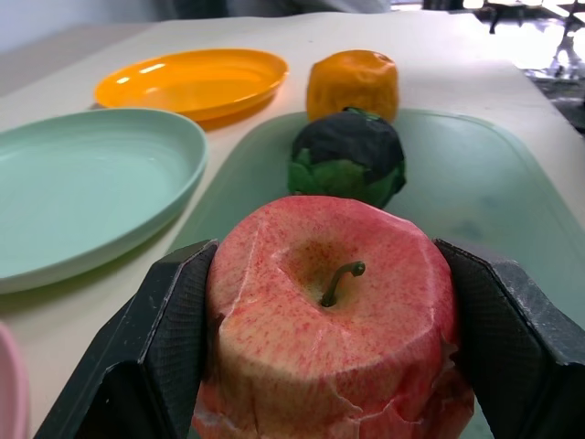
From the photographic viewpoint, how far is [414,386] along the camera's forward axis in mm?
67

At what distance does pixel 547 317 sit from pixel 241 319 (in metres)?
0.06

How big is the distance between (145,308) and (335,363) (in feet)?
0.12

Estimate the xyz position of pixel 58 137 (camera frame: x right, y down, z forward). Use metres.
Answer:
(-0.190, -0.068, 0.289)

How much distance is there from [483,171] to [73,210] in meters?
0.26

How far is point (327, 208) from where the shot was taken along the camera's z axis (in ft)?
0.32

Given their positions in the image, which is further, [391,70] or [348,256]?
[391,70]

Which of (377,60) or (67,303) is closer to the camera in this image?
(67,303)

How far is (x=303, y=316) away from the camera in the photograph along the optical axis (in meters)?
0.07

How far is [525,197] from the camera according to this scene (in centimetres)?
20.8

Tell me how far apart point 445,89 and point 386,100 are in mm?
147

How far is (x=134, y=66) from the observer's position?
0.42 meters

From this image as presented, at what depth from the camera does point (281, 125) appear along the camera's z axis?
303mm

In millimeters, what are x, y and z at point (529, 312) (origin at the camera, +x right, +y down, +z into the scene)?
(41, 16, 62)

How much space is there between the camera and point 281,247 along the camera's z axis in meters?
0.09

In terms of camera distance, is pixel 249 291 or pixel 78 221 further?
pixel 78 221

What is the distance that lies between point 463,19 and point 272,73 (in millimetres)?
394

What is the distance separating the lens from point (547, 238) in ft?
0.59

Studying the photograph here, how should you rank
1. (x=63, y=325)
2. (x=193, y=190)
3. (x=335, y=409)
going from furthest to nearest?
(x=193, y=190) > (x=63, y=325) > (x=335, y=409)

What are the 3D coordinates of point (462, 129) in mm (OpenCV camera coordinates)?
(132, -71, 278)

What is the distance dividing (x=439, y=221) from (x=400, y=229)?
0.386 feet

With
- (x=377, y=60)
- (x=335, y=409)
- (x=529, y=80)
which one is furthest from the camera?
(x=529, y=80)

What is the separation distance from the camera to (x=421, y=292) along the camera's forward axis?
74 millimetres
